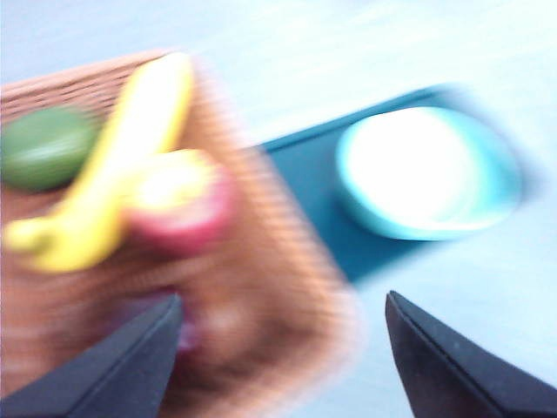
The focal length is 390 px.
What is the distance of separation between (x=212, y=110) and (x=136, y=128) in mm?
61

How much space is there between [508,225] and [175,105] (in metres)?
0.326

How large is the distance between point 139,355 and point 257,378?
5.73 inches

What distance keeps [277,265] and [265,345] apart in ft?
0.188

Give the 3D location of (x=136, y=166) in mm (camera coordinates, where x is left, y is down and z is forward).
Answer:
(106, -31, 283)

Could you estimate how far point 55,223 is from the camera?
0.769 feet

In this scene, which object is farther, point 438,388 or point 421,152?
point 421,152

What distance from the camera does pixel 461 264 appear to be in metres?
0.353

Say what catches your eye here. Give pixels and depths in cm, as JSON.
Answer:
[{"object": "plum", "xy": [187, 336], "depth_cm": 23.6}, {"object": "green fruit", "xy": [43, 146], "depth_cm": 28.7}]

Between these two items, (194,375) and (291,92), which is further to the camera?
(291,92)

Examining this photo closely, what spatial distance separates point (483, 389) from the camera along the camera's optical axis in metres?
0.072

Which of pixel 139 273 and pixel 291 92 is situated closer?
pixel 139 273

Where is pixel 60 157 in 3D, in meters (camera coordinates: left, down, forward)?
(0.165, -0.038, 0.292)

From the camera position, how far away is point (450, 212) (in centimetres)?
35.8

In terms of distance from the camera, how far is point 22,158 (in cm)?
28.2

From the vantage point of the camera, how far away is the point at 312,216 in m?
0.354

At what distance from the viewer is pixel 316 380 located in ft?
0.928

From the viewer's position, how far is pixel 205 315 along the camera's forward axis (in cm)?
28.7
